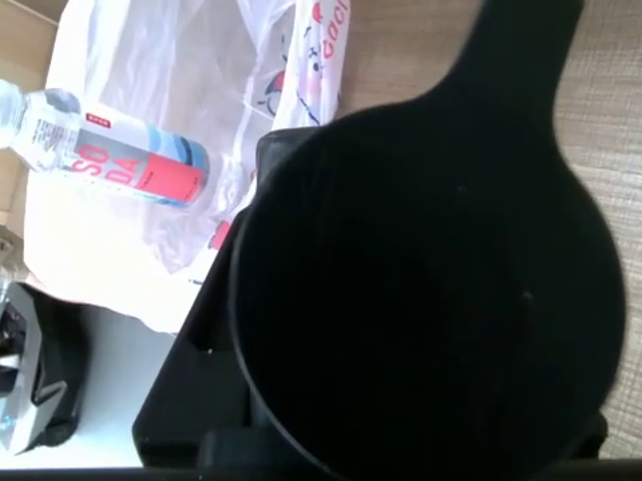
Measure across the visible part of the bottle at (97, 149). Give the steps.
True size ~ 5.0 cm
Opposite edges: (89, 181), (108, 108)
Size in pixels = sqrt((108 - 89)**2 + (181 - 108)**2) = 75 px
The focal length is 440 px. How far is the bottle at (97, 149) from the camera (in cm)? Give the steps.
Distance from the camera = focal length * true size / size in pixels = 440 * 5.0 / 75 = 29.3 cm
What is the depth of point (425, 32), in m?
0.315
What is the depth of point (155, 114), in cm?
43.0
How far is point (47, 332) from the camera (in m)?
1.643
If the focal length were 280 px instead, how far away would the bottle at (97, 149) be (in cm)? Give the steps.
Distance from the camera = focal length * true size / size in pixels = 280 * 5.0 / 75 = 18.7 cm
